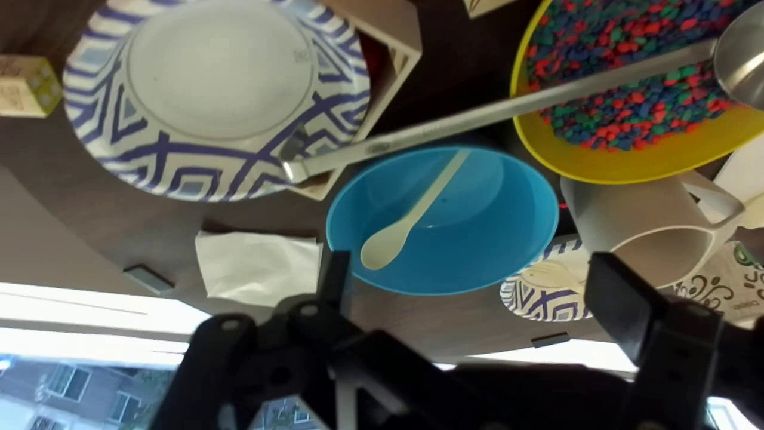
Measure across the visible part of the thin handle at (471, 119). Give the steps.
Real span ≈ 26.0 cm
Edges: (285, 173), (713, 50)
Span in the image = sqrt((713 - 285)^2 + (173 - 50)^2) = 445 px
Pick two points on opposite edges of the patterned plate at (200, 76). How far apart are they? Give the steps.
Real span ≈ 14.6 cm
Edges: (65, 100), (368, 100)
Span in the image = 368 - 65 = 303 px
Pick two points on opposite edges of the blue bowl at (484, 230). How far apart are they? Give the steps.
Real span ≈ 17.1 cm
Edges: (327, 238), (557, 203)
Span in the image = sqrt((557 - 327)^2 + (238 - 203)^2) = 233 px
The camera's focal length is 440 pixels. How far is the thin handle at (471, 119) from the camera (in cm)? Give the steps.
Distance = focal length * real span / span in the image = 440 * 26.0 / 445 = 25.7 cm
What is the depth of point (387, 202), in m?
0.39
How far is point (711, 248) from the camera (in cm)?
30.8
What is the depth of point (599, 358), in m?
1.13
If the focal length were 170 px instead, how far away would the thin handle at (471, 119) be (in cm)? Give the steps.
Distance = focal length * real span / span in the image = 170 * 26.0 / 445 = 9.9 cm
